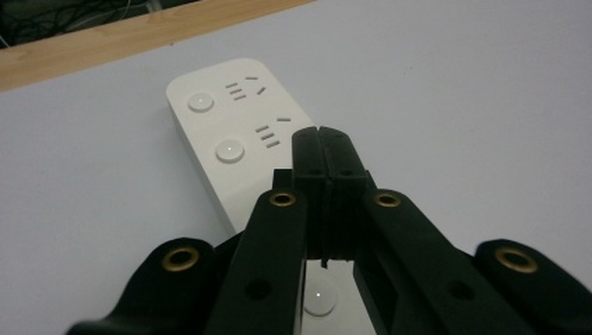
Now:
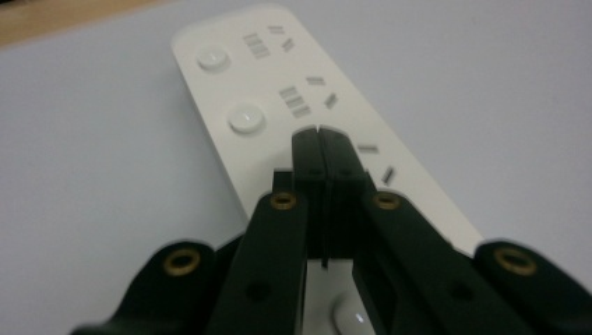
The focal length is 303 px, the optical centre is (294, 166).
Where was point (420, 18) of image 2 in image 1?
[370, 68]
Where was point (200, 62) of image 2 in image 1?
[190, 105]
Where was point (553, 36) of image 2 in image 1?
[470, 84]
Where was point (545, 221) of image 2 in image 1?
[464, 226]
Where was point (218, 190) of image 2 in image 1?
[205, 210]
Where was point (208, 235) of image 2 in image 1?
hidden
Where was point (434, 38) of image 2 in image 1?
[381, 84]
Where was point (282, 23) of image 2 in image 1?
[257, 74]
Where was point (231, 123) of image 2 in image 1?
[217, 154]
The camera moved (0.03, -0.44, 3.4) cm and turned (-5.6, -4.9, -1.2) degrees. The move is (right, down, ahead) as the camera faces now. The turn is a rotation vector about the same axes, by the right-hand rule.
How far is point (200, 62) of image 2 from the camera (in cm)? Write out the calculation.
Match in image 1: (190, 105)
Lens distortion: small
With the camera's turn undone = (190, 105) rotated by (5.6, 4.9, 1.2) degrees = (218, 74)
Shift in x = 218 - 200 = 18 px
Pixels from centre = 218 - 294 = -76 px
Depth = (focal length * move right - pixels from centre * move ahead) / shift = (303 * 0.03 - (-76) * 3.4) / 18 = (9.09 - (-258.4)) / 18 = 267.49 / 18 = 14.9 cm
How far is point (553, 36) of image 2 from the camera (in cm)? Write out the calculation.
Match in image 1: (470, 84)
Lens distortion: small
With the camera's turn undone = (470, 84) rotated by (5.6, 4.9, 1.2) degrees = (515, 50)
Shift in x = 515 - 553 = -38 px
Pixels from centre = 515 - 294 = 221 px
Depth = (focal length * move right - pixels from centre * move ahead) / shift = (303 * 0.03 - 221 * 3.4) / (-38) = (9.09 - 751.4) / (-38) = -742.31 / (-38) = 19.5 cm
